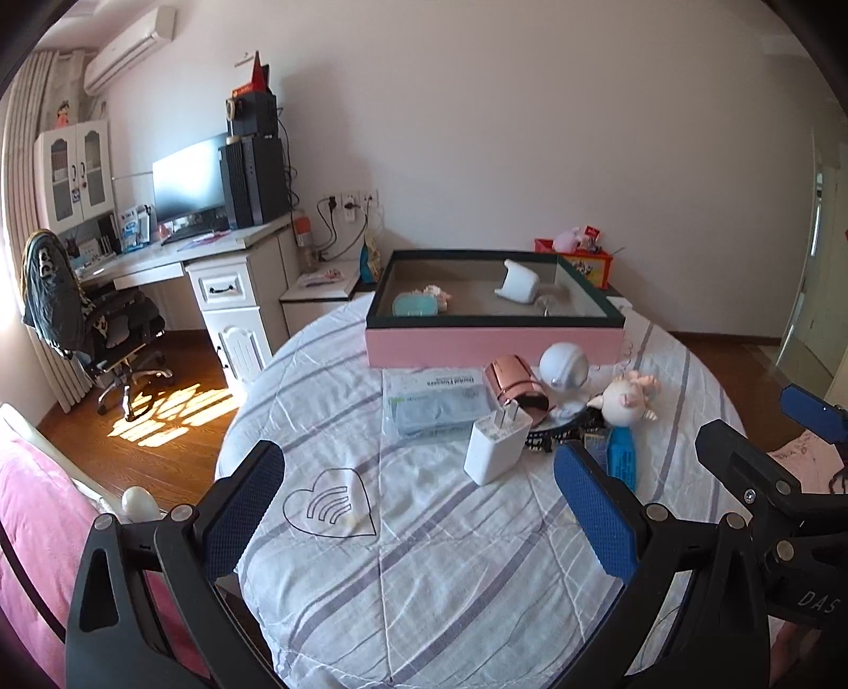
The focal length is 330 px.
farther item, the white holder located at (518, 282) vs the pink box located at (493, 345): the white holder
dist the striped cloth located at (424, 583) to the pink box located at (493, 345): 23.4 cm
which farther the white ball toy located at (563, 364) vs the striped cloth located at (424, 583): the white ball toy
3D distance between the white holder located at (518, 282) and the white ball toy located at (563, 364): 21.9 cm
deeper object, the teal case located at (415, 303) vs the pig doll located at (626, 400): the teal case
